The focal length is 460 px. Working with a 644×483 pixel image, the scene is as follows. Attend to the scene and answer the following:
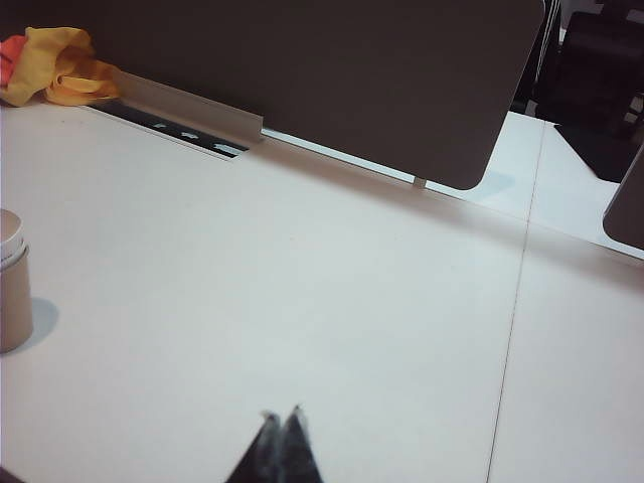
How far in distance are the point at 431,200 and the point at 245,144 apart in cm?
37.3

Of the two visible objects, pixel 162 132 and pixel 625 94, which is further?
pixel 625 94

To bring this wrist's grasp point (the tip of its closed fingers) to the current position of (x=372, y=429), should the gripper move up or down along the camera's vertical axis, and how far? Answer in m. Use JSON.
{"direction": "down", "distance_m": 0.133}

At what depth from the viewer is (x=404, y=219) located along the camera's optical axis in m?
0.740

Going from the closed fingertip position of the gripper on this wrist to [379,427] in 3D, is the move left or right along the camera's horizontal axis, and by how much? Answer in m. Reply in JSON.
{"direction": "right", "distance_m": 0.056}

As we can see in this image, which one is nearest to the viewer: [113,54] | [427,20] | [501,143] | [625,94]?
[427,20]

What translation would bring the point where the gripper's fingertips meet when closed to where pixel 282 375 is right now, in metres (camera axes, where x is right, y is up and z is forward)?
(-0.035, -0.095, 0.350)

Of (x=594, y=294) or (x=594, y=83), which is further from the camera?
(x=594, y=83)

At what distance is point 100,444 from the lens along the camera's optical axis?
1.191ft

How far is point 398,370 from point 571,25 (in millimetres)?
2787

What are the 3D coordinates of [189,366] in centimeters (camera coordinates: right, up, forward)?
(-13.2, -12.1, 43.8)

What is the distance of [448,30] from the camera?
0.700 m

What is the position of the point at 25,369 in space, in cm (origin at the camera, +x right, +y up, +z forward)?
(-26.8, -11.5, 40.7)

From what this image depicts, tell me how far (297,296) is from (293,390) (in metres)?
0.135

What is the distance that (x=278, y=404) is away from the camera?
419 millimetres

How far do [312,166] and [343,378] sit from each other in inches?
19.23

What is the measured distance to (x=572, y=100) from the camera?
2.715 metres

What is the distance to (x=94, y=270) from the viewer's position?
53.0cm

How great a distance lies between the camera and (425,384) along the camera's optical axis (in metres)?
0.465

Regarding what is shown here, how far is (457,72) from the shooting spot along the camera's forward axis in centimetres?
72.4

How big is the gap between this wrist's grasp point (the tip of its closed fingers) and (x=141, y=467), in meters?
0.321

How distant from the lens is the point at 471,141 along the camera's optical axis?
2.514 ft

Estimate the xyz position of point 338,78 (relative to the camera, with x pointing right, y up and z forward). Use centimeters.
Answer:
(1.9, 28.4, 80.8)

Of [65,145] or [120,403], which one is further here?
[65,145]

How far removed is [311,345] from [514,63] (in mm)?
518

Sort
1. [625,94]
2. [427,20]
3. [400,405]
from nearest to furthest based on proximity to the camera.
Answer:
1. [400,405]
2. [427,20]
3. [625,94]

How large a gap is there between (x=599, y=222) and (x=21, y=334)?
2.929 feet
